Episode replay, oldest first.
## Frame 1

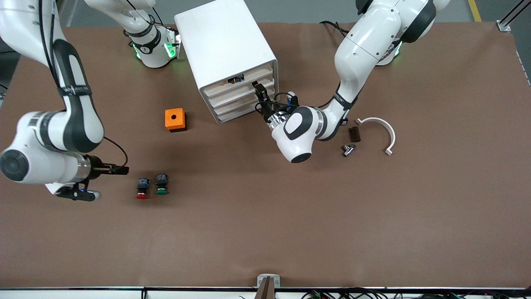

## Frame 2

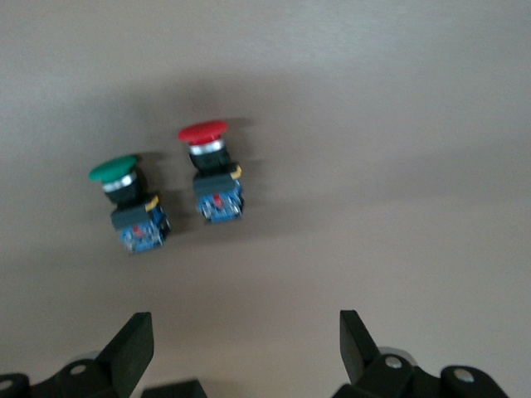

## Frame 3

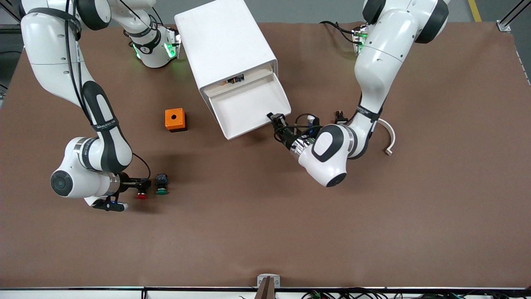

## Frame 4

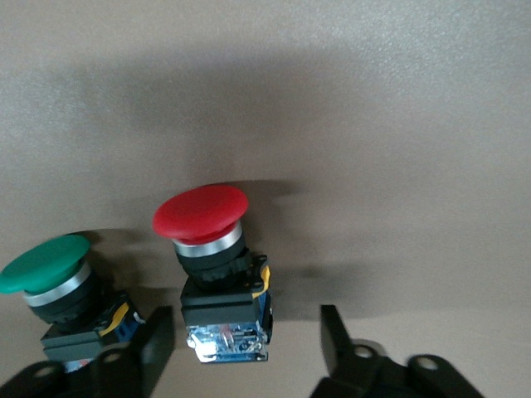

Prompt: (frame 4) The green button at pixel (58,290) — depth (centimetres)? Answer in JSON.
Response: {"answer_cm": 14.5}

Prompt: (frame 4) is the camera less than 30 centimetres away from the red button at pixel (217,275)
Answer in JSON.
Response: {"answer": true}

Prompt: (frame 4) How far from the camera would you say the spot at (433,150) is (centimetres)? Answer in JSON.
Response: {"answer_cm": 13.3}

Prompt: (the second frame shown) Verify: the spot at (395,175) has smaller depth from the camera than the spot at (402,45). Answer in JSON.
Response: {"answer": false}

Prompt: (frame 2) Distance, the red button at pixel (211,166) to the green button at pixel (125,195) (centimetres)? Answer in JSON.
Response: {"answer_cm": 7.7}

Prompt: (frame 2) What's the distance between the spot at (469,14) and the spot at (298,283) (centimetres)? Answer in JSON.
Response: {"answer_cm": 26.5}

